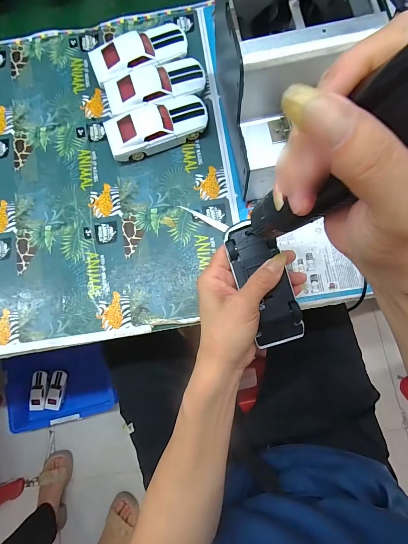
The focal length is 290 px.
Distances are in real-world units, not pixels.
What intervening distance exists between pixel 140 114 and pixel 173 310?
245 millimetres

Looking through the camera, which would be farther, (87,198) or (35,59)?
(35,59)

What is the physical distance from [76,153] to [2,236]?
0.147 metres

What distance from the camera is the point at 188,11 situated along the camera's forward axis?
1.357 feet

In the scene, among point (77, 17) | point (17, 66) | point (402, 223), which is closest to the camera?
point (402, 223)

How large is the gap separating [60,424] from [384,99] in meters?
1.247

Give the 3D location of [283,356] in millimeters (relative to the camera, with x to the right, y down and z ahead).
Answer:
(130, 139, 472)

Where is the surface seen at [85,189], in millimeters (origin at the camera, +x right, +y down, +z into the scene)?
(-157, -109, 380)

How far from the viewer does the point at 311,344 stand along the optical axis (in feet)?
1.585

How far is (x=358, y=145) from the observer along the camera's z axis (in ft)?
0.326

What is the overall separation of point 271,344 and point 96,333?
0.206 m

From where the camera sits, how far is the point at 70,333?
0.350 meters

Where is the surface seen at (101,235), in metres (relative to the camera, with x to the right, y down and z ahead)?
(-0.132, -0.047, 0.369)

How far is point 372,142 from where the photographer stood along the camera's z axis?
99 millimetres

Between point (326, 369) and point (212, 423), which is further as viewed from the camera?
point (326, 369)

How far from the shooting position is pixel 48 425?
1014mm

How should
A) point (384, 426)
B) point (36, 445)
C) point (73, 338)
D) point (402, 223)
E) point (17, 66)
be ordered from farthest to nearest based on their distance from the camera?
point (36, 445)
point (384, 426)
point (17, 66)
point (73, 338)
point (402, 223)

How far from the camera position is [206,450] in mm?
288

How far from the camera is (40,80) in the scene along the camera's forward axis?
0.411 meters

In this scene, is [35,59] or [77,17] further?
[77,17]

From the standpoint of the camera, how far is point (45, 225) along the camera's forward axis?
1.232ft

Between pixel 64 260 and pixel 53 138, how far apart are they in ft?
0.573

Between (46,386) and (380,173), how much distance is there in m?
1.232
